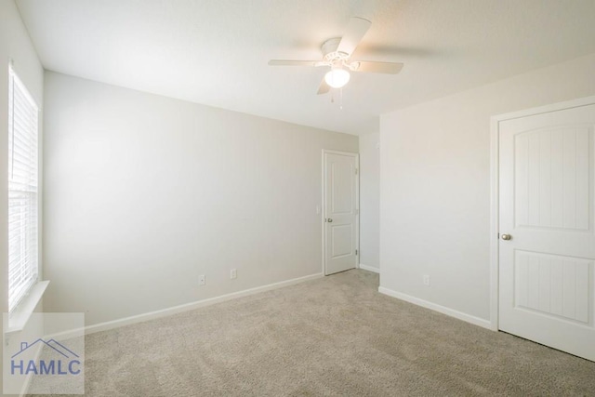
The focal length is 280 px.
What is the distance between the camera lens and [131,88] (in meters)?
2.83

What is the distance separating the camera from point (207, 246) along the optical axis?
335 cm

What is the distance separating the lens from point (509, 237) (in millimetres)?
2602

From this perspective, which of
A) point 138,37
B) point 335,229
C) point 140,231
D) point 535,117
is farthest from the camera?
point 335,229

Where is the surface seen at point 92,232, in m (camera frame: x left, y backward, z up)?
(1.92, -2.64, -0.32)

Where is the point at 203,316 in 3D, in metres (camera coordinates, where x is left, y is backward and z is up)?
(1.01, -3.03, -1.27)

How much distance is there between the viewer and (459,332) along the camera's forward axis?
2654 millimetres

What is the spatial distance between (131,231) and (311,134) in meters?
2.75

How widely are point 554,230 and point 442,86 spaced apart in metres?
1.60

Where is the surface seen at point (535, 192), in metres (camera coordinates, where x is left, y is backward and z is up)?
(-2.07, -2.46, 0.05)

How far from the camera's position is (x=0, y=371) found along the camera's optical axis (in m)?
1.41

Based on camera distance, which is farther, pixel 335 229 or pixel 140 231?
pixel 335 229

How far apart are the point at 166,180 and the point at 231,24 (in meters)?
1.85

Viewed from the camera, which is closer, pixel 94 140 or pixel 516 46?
pixel 516 46

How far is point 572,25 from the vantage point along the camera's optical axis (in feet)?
5.85

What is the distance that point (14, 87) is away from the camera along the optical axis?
1767 mm

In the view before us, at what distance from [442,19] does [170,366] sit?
10.0ft

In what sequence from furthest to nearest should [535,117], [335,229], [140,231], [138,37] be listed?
[335,229] > [140,231] > [535,117] > [138,37]

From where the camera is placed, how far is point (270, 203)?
3895mm

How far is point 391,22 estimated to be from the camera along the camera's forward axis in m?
1.76

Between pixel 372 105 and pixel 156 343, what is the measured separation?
331cm

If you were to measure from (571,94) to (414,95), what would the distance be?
124cm
